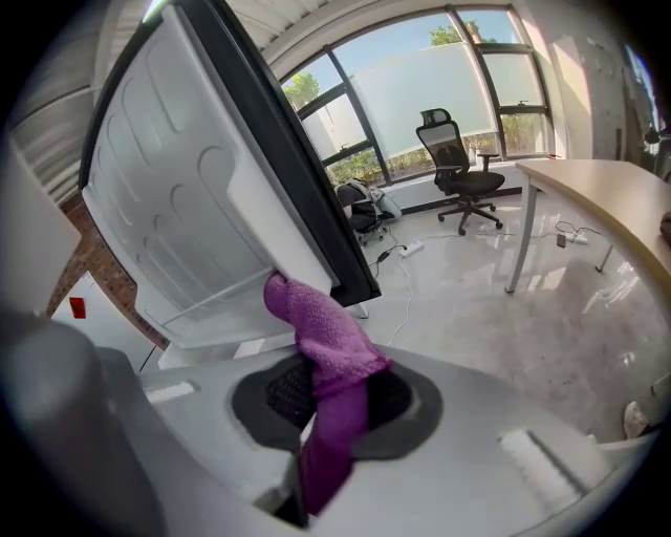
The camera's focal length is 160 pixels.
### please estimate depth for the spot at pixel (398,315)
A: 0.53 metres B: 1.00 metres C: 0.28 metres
B

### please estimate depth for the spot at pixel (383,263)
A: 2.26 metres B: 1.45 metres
B

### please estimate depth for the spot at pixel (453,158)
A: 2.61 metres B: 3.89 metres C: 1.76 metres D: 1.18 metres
D

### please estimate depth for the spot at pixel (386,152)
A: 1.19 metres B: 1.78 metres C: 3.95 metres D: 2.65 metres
B

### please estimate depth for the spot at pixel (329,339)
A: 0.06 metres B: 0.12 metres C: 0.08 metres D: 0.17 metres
C

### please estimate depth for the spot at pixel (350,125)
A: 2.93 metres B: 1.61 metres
B

